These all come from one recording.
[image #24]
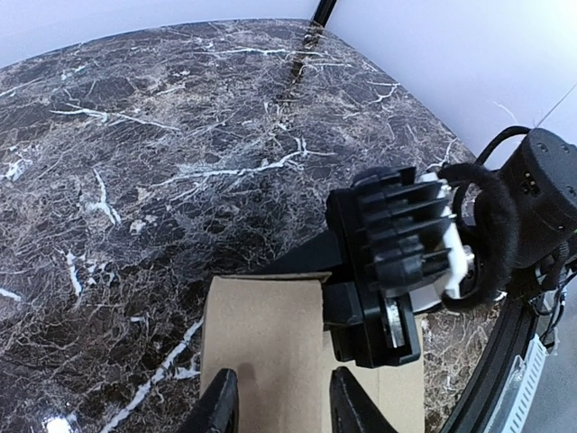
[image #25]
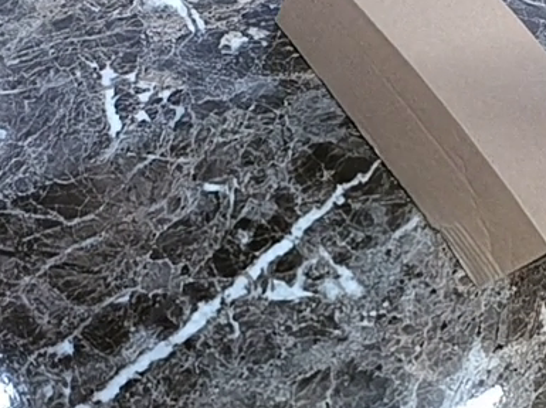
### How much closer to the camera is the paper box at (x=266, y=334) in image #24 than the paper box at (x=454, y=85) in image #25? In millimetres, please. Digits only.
79

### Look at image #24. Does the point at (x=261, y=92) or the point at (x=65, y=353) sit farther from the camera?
point at (x=261, y=92)

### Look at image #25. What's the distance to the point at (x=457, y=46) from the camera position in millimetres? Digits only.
207

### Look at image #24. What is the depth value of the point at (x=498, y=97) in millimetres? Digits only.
518

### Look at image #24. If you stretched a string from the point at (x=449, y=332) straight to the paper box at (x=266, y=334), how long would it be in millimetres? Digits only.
270

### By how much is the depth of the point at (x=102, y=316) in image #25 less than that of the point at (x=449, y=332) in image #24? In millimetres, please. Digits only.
104

